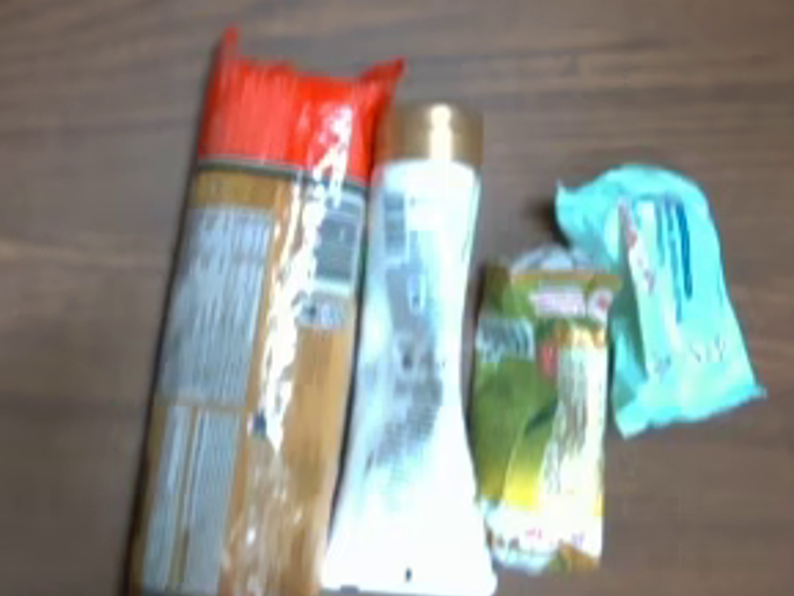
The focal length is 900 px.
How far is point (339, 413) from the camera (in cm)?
38.6
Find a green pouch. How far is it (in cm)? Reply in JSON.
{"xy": [539, 410], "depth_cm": 37.9}
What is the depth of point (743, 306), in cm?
45.6
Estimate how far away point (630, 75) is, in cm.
45.1
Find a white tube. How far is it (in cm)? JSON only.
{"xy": [407, 396], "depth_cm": 37.9}
